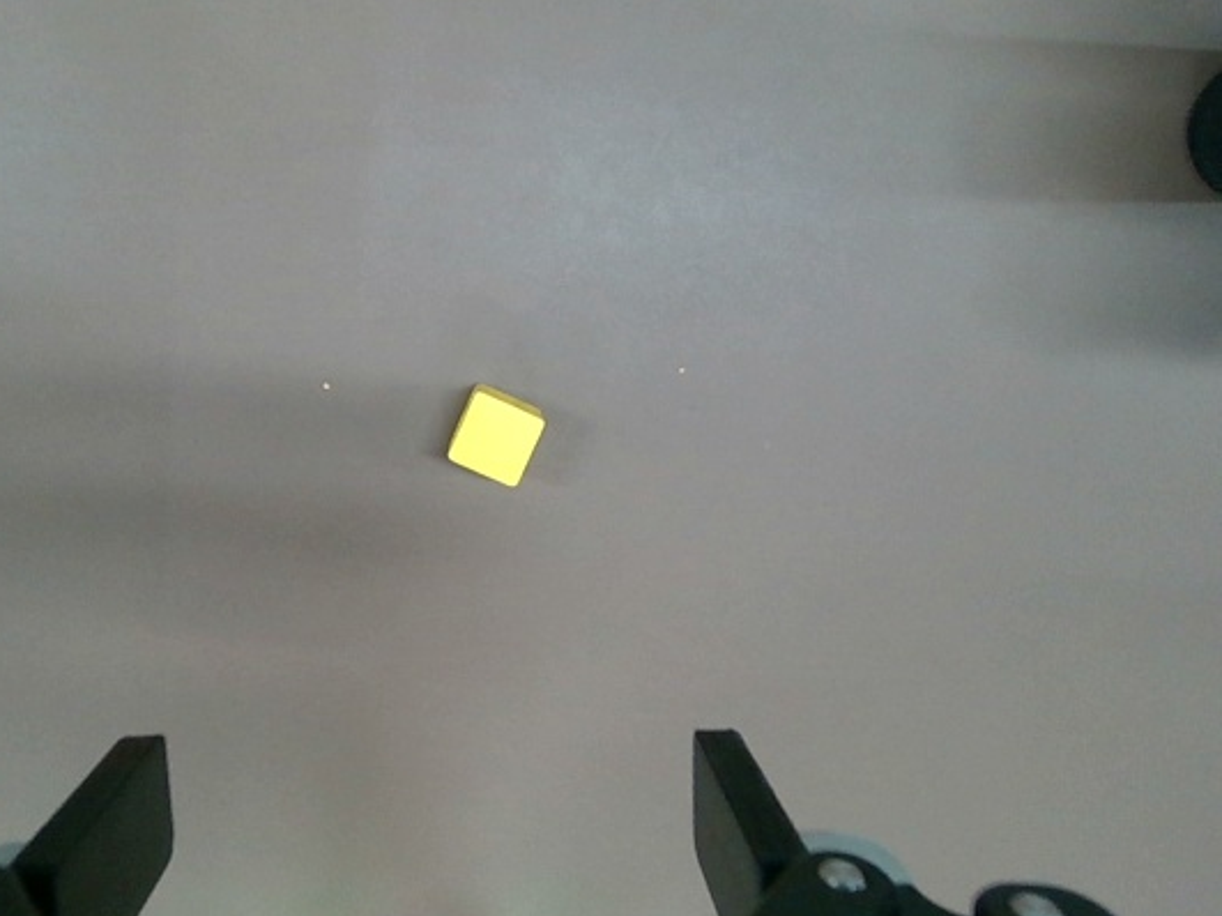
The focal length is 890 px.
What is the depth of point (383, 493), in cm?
63.1
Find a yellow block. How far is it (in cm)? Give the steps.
Pixel: (498, 431)
Endpoints: (481, 472), (513, 398)
Apparent span = sqrt((513 - 481)^2 + (472 - 398)^2) = 81 px
True span: about 5.2 cm
Distance from the camera = focal length * true span / apparent span = 890 * 5.2 / 81 = 57.1 cm
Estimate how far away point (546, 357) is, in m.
0.613
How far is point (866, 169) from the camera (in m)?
0.588
